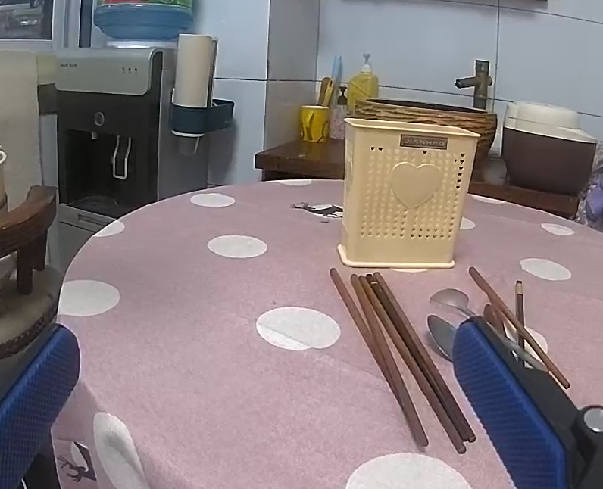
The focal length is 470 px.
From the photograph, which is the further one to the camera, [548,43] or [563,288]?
[548,43]

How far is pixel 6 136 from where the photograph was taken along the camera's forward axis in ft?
3.046

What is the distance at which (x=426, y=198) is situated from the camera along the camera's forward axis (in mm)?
486

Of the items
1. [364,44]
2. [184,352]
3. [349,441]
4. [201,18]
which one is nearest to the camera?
[349,441]

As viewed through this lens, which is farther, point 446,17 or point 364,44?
point 364,44

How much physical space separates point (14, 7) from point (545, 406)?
1.315m

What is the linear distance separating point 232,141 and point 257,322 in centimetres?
92.0

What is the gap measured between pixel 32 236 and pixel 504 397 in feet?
1.955

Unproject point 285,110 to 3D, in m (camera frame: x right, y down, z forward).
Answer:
(-0.044, -0.378, 1.280)

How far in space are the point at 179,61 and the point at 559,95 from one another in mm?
1137

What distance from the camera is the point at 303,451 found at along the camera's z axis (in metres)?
0.251

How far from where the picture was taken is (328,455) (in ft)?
0.814

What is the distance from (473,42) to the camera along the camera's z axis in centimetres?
128.8

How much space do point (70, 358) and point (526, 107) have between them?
102.1cm

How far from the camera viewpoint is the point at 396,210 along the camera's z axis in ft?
1.607

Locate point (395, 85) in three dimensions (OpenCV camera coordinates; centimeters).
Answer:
(30.8, -50.6, 141.4)

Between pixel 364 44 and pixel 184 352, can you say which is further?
pixel 364 44

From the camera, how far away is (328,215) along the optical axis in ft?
2.252

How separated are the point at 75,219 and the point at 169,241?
723 millimetres

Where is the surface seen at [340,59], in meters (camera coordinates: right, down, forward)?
(0.134, -0.600, 1.430)

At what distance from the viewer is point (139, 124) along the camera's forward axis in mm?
976

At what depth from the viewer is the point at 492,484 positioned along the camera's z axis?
0.223m

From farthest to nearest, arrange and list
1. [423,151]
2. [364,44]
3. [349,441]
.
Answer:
[364,44], [423,151], [349,441]
